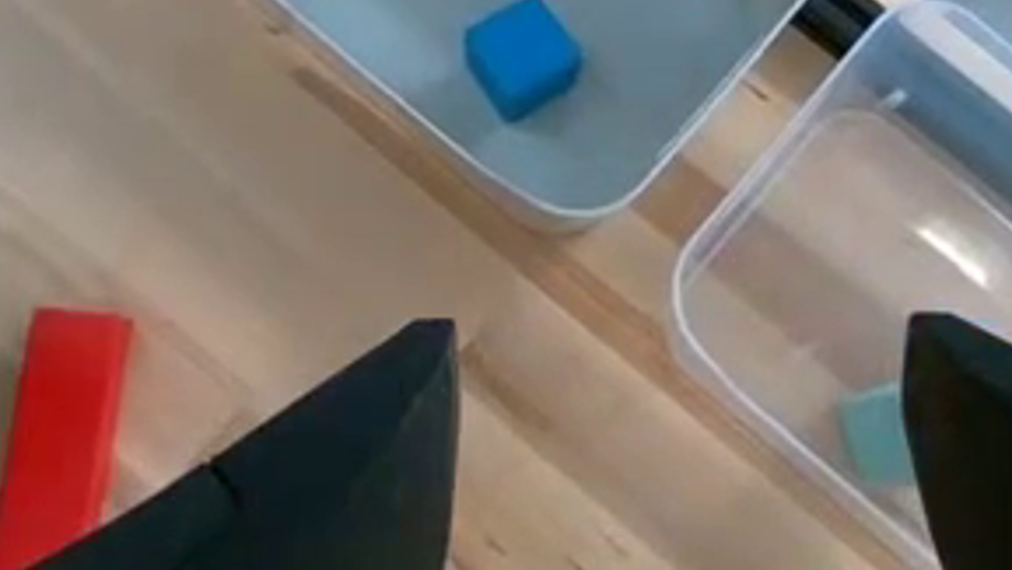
Copying the photo's arrangement of the teal block near (873, 431) and the blue cube near (523, 57) onto a shelf, which side would the blue cube near (523, 57) occupy, left or right?
Answer: left
Reading the picture as a north-up map, is the teal block near (873, 431) further south than the blue cube near (523, 57)?
Answer: yes
Picture a shutter sliding up over the image from the bottom. Which gets covered first: the blue cube near (523, 57) or the teal block near (873, 431)?
Answer: the teal block
Is this statement true or false: the blue cube near (523, 57) is not to the left of the teal block near (873, 431)?
Answer: false
